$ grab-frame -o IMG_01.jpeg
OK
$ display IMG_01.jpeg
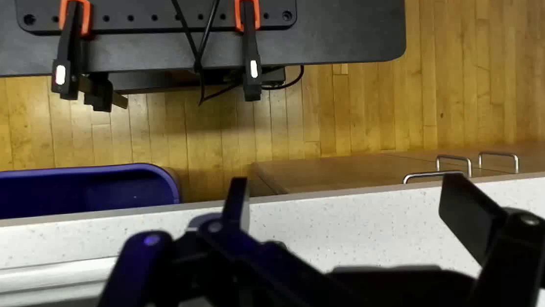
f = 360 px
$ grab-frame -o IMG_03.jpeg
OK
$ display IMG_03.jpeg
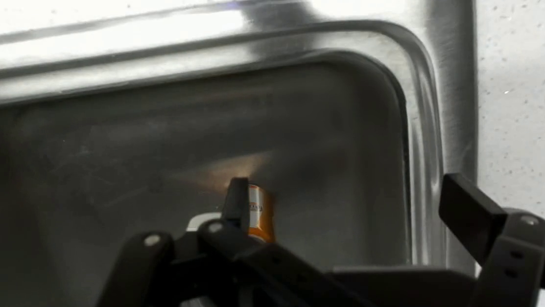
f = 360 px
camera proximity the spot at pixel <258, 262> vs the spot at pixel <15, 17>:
The spot at pixel <258, 262>
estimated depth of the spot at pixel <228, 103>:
254 mm
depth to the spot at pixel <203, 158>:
264 mm
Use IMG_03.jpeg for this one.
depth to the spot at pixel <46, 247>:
282 mm
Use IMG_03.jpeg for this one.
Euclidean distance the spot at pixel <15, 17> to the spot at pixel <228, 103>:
142 mm
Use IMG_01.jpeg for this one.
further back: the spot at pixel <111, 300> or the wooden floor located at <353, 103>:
The wooden floor located at <353, 103>
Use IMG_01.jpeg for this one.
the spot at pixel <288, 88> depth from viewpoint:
1274 mm
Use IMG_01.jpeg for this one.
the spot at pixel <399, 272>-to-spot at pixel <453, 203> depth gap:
52 mm
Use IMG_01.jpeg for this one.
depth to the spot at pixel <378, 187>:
437 mm
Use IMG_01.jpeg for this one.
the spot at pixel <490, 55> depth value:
1408 mm
